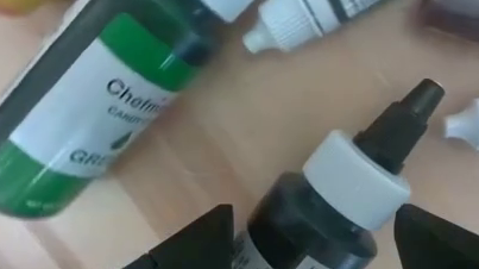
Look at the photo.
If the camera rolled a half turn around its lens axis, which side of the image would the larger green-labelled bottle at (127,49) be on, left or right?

Right.

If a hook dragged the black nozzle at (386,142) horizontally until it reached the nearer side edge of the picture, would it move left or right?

Right.

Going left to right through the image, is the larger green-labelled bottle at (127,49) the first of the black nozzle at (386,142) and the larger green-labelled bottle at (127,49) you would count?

Yes.

